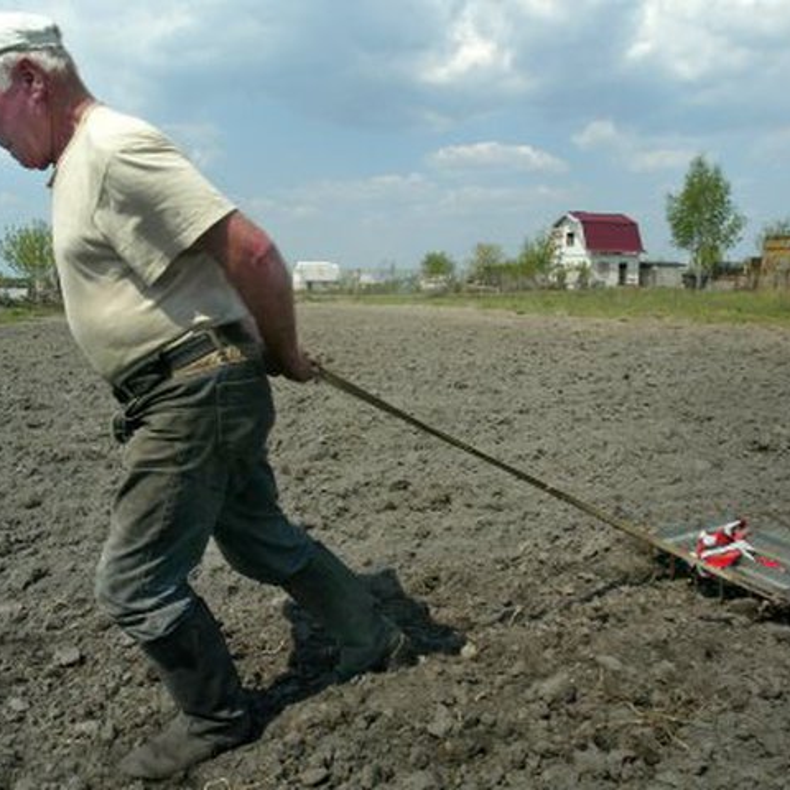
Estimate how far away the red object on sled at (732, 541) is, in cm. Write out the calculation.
Edges: (696, 557), (770, 556)
Physical size ≈ 32.1 cm
Size in pixels = √((770 − 696)² + (557 − 556)²) = 74 px
Focal length ≈ 910 px
Depth = focal length × physical size ÷ size in pixels = 910 × 32.1 ÷ 74 = 394.7 cm
